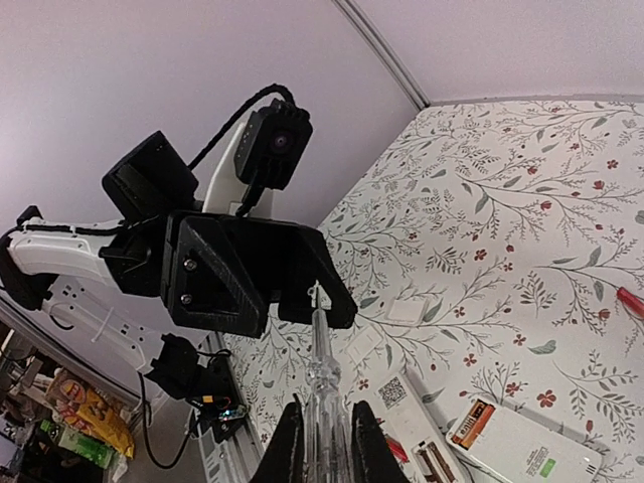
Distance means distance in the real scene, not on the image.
point (210, 365) ↔ point (295, 162) distance = 21.1 in
front-most of point (363, 63), point (295, 162) = point (295, 162)
point (251, 454) depth = 16.3 in
nearest to cam (point (352, 142)|point (527, 364)) = point (527, 364)
camera depth of point (451, 408) = 11.4 in
point (451, 408)–point (251, 454) distance = 11.6 in
3D dist point (363, 63) to point (352, 142) = 7.7 in
point (210, 365) z distance from camera = 24.2 in
